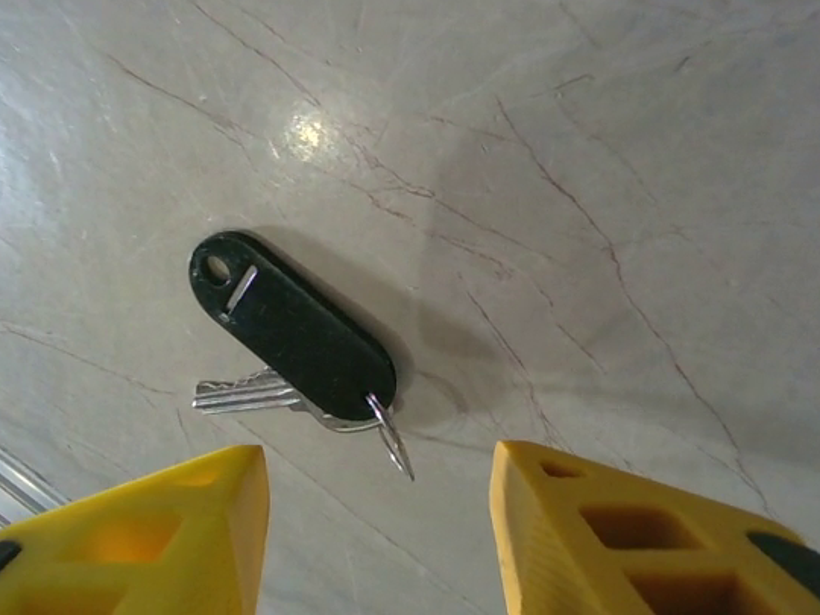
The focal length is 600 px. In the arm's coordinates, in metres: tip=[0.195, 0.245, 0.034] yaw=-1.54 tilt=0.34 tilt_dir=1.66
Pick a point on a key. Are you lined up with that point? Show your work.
Key: pixel (292, 327)
Going straight down, the gripper lands at: (421, 376)
Error right in the image ≈ -0.026 m
Error up in the image ≈ 0.008 m
Image right, in the arm's axes = (cos(yaw), sin(yaw)) = (cos(-1.54), sin(-1.54)) = (0.031, -1.000)
Image up, in the arm's axes = (-sin(yaw), cos(yaw)) = (1.000, 0.031)
Move = error right × image right + error up × image up = -0.026 × (0.031, -1.000) + 0.008 × (1.000, 0.031) = (0.007, 0.026) m
Goal = tip + move = (0.195, 0.245) + (0.007, 0.026) = (0.202, 0.271) m
Distance to move = √(0.007² + 0.026²) = 0.027 m
Lined up (within 0.02 m)? 0.027 ≥ 0.02, so no
